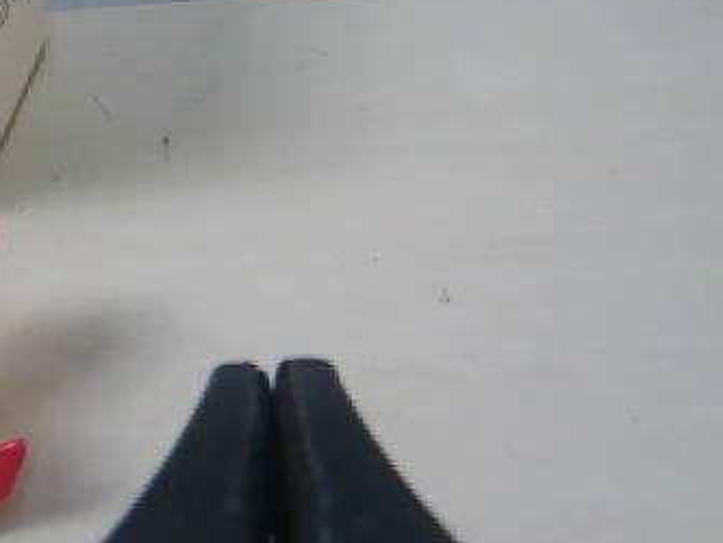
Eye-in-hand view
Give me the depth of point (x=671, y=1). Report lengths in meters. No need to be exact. 0.63 m.
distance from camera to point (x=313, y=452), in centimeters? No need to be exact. 10 cm.
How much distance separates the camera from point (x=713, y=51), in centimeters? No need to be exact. 58 cm.
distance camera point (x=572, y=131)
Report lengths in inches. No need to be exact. 21 in.
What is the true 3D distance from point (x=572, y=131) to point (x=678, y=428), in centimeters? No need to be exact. 19 cm.
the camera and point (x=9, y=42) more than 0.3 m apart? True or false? True.
